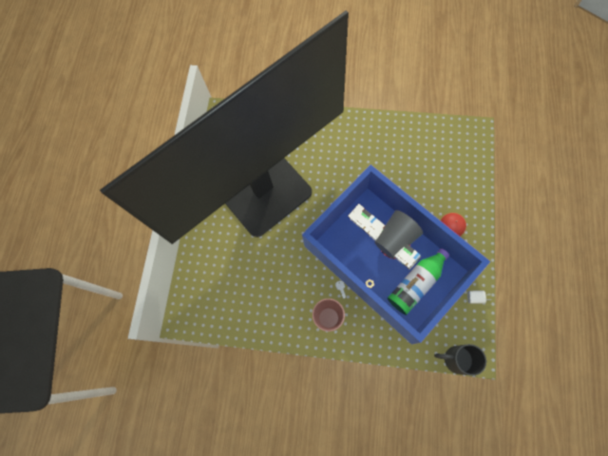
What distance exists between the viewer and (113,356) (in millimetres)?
1778

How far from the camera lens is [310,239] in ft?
3.546

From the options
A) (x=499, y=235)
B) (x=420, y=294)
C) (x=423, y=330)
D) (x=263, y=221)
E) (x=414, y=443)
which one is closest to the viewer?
(x=423, y=330)

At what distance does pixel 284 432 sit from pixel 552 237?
1349 millimetres

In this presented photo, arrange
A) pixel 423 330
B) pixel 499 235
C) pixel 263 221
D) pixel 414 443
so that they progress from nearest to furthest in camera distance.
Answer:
pixel 423 330 < pixel 263 221 < pixel 414 443 < pixel 499 235

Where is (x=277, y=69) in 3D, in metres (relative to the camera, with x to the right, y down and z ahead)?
(-0.049, -0.295, 0.808)

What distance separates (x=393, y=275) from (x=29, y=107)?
79.85 inches

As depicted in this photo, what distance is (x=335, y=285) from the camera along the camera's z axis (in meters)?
1.163

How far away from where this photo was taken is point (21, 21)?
2324mm

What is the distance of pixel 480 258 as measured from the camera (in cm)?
104.2

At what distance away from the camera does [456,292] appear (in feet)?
3.354

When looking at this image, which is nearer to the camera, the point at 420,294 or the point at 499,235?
the point at 420,294

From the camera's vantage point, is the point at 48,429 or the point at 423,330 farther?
the point at 48,429

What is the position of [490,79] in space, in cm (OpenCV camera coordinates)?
(88.5, -70.5, 205.2)

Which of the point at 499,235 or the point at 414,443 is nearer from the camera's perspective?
the point at 414,443

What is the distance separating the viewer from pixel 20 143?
2101 millimetres

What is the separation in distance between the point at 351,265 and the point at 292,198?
0.256 metres

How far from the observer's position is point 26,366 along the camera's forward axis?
1332 mm

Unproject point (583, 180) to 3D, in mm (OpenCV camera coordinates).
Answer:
(1215, -208, 1880)

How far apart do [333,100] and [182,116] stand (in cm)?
42.5

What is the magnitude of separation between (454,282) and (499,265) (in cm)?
76.8

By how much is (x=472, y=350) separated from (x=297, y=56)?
783 mm

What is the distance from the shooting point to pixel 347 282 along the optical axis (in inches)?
44.31
